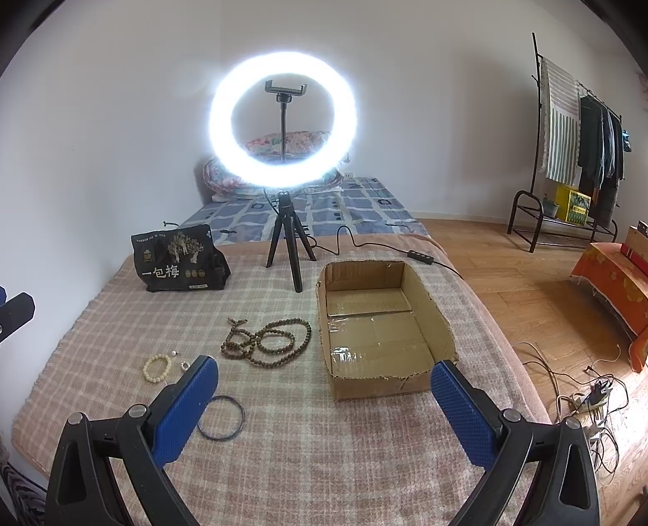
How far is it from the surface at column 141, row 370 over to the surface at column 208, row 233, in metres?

0.30

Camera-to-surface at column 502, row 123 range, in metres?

1.42

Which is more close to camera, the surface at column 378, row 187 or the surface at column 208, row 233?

surface at column 208, row 233

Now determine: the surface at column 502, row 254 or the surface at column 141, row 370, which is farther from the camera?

surface at column 502, row 254

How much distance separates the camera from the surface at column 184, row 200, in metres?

1.08

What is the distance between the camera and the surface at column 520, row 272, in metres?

1.16

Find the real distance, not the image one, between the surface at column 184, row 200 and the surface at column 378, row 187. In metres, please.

1.04

